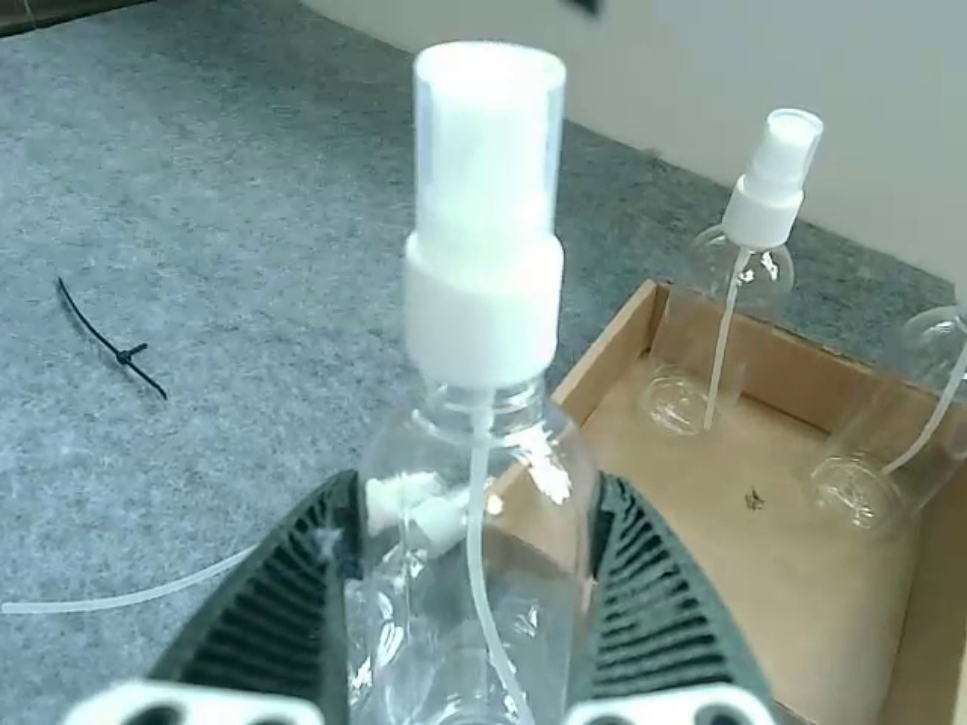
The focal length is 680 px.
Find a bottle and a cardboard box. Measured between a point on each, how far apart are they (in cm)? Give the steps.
Bottle: pixel (741, 263), depth ~ 24.2 cm
Cardboard box: pixel (854, 630), depth ~ 24.6 cm
Gap across the image ~ 13.8 cm
Depth gap = 24.6 - 24.2 = 0.4 cm
Total distance = sqrt(gap across the image**2 + depth gap**2) = sqrt(13.8**2 + 0.4**2) = 13.8 cm
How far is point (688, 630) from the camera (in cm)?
8.7
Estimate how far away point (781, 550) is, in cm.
26.7
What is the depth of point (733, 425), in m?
0.309
